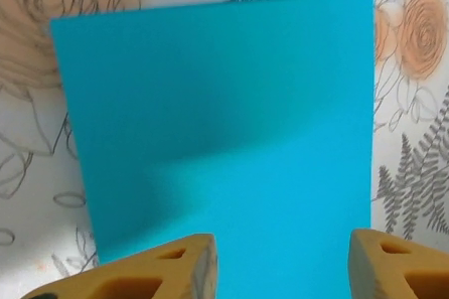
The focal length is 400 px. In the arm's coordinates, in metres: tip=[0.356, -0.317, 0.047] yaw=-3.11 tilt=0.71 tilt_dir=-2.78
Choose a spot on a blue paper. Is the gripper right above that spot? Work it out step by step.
Blue paper: pixel (221, 117)
Spot straight below the gripper: (214, 202)
Offset right in the image ≈ 0.004 m
Offset up in the image ≈ 0.026 m
Image right, in the arm's axes = (cos(yaw), sin(yaw)) = (cos(-3.11), sin(-3.11)) = (-1.000, -0.032)
Image up, in the arm's axes = (-sin(yaw), cos(yaw)) = (0.032, -1.000)
Move = offset right × image right + offset up × image up = 0.004 × (-1.000, -0.032) + 0.026 × (0.032, -1.000) = (-0.003, -0.026) m
New position = tip + move = (0.356, -0.317) + (-0.003, -0.026) = (0.353, -0.343) m
Length of the move = √((-0.003)² + (-0.026)²) = 0.026 m
Lined up (within 0.02 m)? 0.026 ≥ 0.02, so no
